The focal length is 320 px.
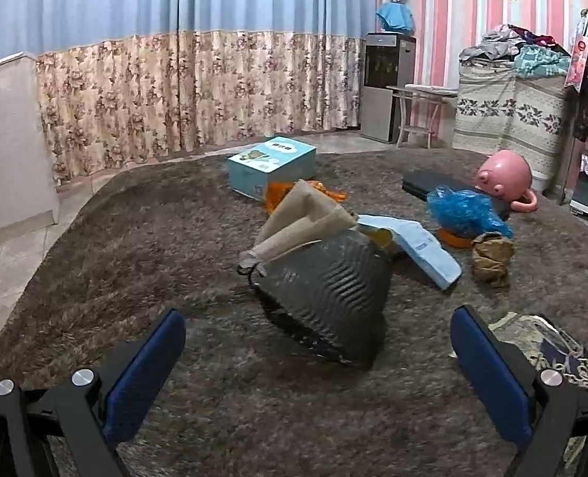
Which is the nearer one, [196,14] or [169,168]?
[169,168]

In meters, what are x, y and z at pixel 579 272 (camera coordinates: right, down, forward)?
(0.315, 0.045, 0.254)

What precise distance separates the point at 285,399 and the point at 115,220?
30.5 centimetres

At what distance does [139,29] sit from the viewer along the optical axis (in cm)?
168.2

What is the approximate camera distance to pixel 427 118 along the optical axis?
2.457 m

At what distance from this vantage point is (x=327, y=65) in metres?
2.609

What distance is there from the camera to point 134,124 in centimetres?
199.5

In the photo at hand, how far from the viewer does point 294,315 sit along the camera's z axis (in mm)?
183

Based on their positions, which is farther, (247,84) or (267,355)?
(247,84)

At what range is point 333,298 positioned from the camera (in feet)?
0.619

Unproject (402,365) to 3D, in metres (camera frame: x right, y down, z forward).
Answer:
(0.071, 0.085, 0.195)

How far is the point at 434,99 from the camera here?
2.273 m

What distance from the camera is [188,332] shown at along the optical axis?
0.222 metres

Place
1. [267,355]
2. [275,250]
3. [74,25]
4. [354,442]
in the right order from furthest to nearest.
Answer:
1. [74,25]
2. [275,250]
3. [267,355]
4. [354,442]

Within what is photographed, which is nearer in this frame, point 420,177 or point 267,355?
point 267,355

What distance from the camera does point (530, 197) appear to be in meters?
0.386

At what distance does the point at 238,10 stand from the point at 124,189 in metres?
2.288

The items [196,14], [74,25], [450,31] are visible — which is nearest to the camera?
[74,25]

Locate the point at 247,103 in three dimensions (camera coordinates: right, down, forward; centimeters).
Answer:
(-38.8, -108.8, 245.0)

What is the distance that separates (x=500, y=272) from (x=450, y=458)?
0.179m

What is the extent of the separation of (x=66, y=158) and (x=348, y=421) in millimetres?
2358

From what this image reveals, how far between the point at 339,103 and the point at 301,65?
554 millimetres

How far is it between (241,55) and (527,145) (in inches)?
85.50
